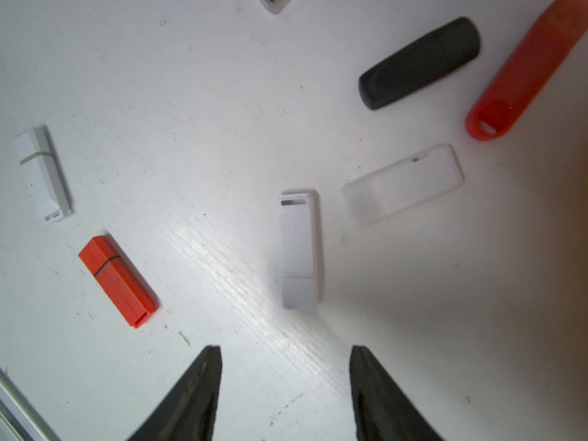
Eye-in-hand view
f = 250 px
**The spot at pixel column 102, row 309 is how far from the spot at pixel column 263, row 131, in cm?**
approx 13.9 centimetres

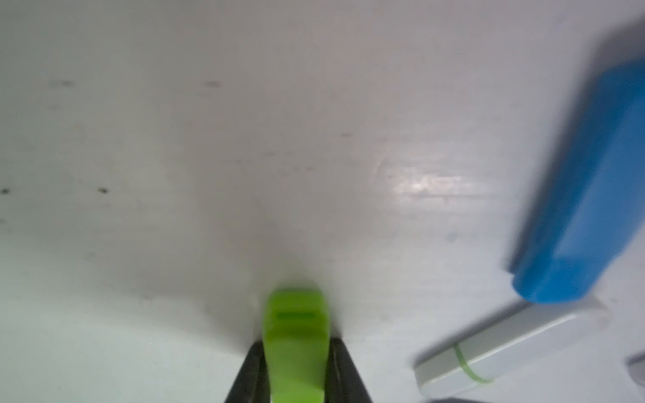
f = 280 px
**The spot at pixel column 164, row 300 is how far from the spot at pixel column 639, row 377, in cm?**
approx 15.8 centimetres

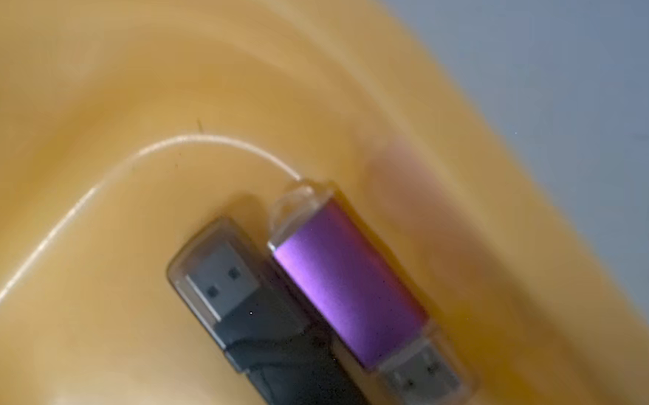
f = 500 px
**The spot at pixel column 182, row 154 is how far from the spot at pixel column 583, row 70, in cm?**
approx 8.0 centimetres

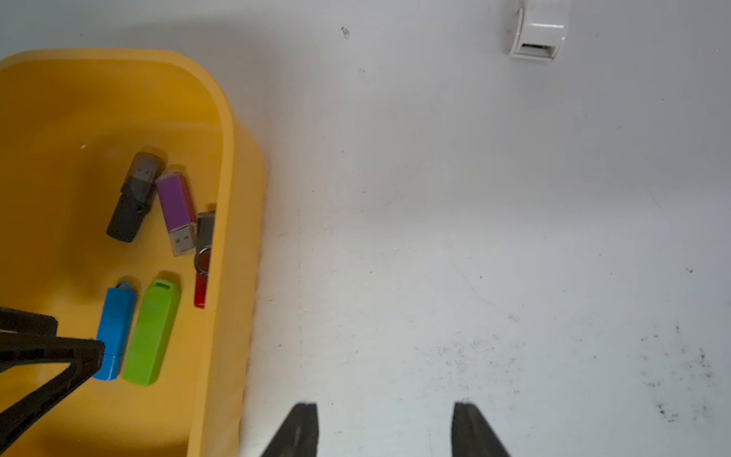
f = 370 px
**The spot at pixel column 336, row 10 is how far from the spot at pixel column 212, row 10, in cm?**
approx 8.9 centimetres

